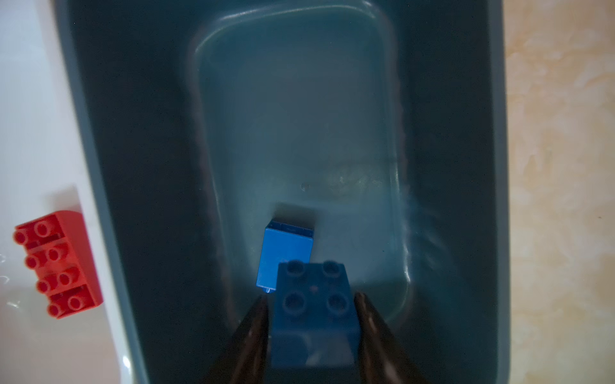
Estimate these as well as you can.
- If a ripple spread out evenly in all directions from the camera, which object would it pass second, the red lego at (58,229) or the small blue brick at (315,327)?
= the red lego
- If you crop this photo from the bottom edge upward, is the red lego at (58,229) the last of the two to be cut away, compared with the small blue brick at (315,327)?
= yes
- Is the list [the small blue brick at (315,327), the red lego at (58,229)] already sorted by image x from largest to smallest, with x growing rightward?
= yes
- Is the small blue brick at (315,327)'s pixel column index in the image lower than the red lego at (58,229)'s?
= no
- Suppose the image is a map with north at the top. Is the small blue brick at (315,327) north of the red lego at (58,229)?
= no
